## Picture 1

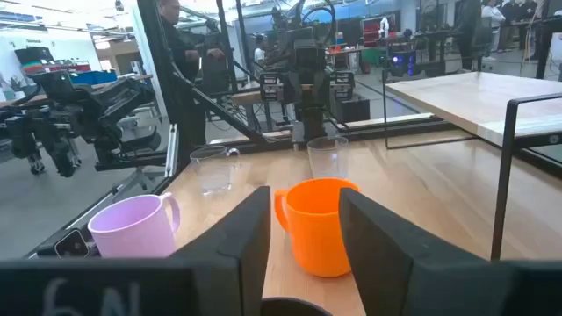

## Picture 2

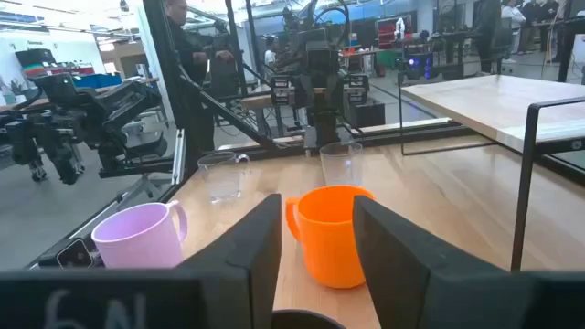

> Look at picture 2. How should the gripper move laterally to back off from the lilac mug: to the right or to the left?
right
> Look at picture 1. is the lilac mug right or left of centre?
left
